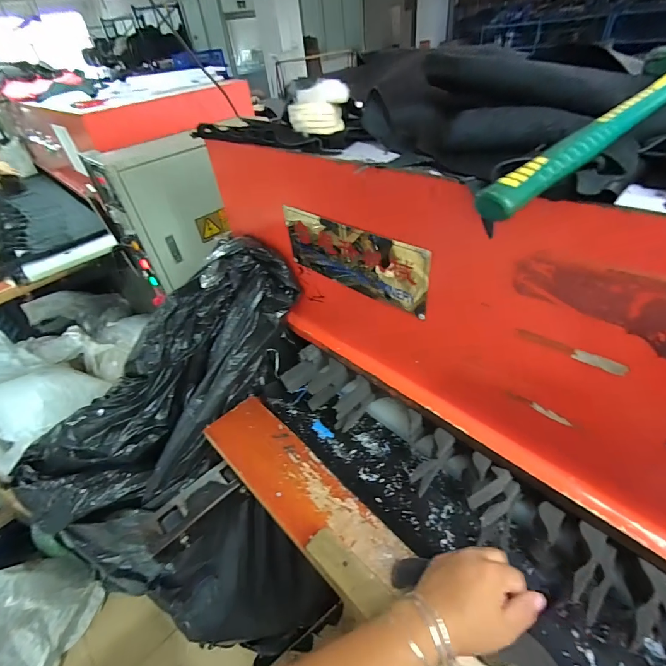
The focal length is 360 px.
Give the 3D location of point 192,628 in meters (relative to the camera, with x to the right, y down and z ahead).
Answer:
(-0.373, 0.781, 0.947)

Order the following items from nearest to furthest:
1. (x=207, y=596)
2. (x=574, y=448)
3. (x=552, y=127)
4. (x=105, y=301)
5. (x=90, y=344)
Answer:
1. (x=552, y=127)
2. (x=574, y=448)
3. (x=207, y=596)
4. (x=90, y=344)
5. (x=105, y=301)

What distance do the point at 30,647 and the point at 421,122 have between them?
177.7 cm

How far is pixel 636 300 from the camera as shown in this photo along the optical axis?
0.955ft

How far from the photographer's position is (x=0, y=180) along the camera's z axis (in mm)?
1891

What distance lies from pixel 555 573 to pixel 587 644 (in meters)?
0.07

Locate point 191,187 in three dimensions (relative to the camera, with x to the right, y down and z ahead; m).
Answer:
(-0.405, -0.416, 1.024)

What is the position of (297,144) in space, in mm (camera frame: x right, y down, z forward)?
(-50, -269, 511)

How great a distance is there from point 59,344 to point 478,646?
1783 mm

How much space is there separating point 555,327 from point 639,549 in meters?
0.26

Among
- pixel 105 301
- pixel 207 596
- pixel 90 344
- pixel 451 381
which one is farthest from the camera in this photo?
pixel 105 301

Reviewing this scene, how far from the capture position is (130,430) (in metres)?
0.82

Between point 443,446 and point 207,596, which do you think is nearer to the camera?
point 443,446

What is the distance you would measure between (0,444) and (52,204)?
1104 millimetres

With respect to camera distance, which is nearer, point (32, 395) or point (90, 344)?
point (32, 395)

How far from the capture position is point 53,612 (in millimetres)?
1182

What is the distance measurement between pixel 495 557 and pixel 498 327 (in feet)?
0.80

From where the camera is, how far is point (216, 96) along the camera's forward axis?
123.3 centimetres

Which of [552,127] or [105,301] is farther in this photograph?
[105,301]

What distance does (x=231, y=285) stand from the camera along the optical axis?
0.66m

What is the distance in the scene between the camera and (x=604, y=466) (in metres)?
0.39

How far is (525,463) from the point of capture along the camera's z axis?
0.46 m

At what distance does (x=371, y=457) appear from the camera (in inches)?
24.20
